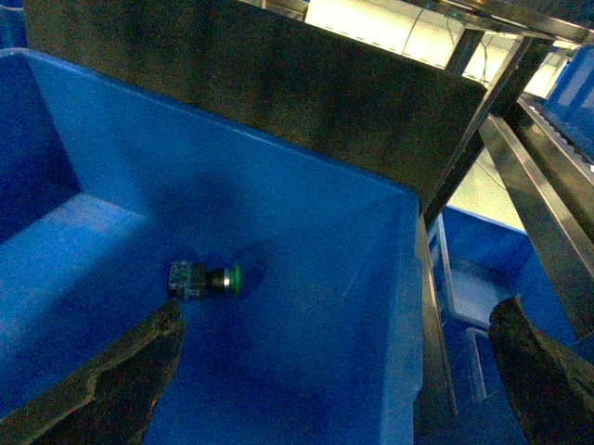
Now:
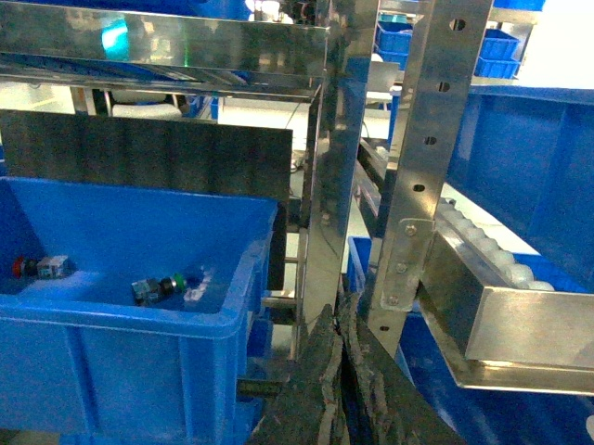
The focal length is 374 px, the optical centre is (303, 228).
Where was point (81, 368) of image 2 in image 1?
out of view
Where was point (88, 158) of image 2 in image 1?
[144, 49]
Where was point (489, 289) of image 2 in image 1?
out of view
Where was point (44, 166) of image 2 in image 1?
[78, 46]
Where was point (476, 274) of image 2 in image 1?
out of view
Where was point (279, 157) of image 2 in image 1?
[448, 126]
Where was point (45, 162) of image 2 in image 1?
[81, 40]
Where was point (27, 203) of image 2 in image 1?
[52, 98]
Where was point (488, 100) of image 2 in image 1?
out of view
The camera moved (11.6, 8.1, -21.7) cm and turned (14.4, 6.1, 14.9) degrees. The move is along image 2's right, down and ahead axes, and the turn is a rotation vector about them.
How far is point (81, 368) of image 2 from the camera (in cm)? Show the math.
Match in image 1: out of view, so can't triangulate
Depth by eye ≈ 32.4 cm
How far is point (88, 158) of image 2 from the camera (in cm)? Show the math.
Match in image 1: (144, 49)
Lens distortion: small
With the camera's turn undone = (144, 49) rotated by (-14.4, -6.1, -14.9) degrees = (79, 196)
Parallax in y = 196 − 158 = 38 px
Pixels from centre = 196 − 228 = -32 px
Depth = (focal length × move down − pixels from centre × move ahead) / parallax = (374 × 8.1 − (-32) × (-21.7)) / 38 = (3029.4 − 694.4) / 38 = 2335 / 38 = 61.4 cm
